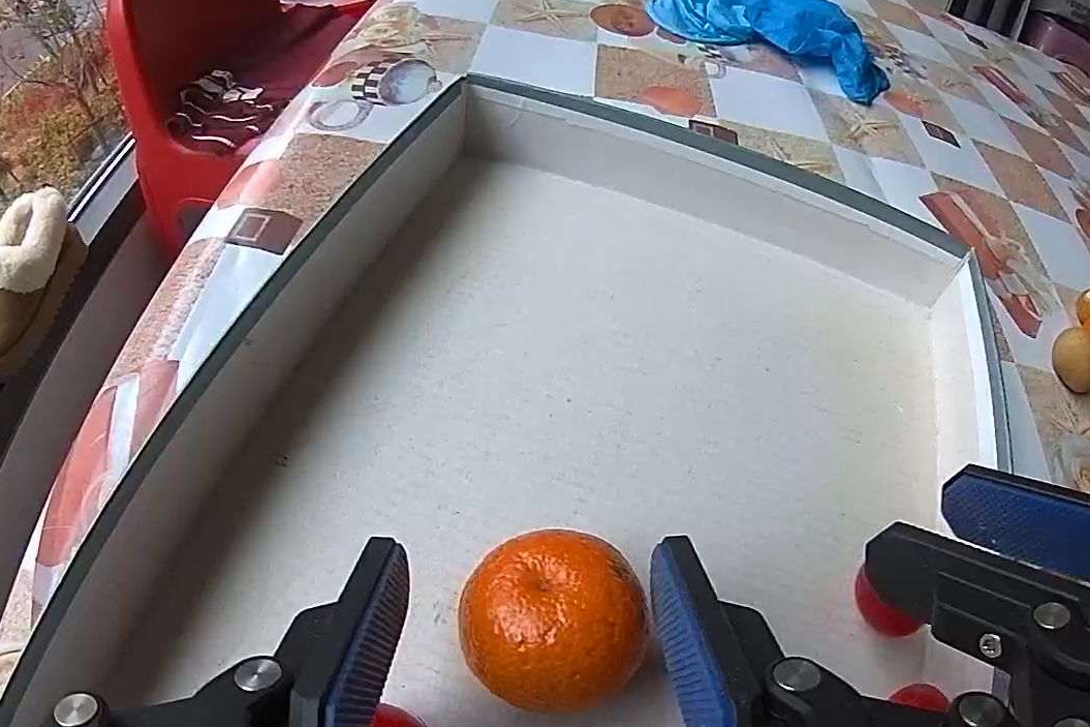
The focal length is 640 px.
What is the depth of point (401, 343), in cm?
18.9
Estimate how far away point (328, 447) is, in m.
0.17
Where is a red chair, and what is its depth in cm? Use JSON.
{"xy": [193, 34], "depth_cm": 67.0}
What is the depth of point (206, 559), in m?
0.14
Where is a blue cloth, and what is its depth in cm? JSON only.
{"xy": [772, 13], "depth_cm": 33.3}
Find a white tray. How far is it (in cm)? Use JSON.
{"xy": [689, 148], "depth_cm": 21.6}
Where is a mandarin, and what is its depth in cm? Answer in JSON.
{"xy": [552, 634], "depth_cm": 11.1}
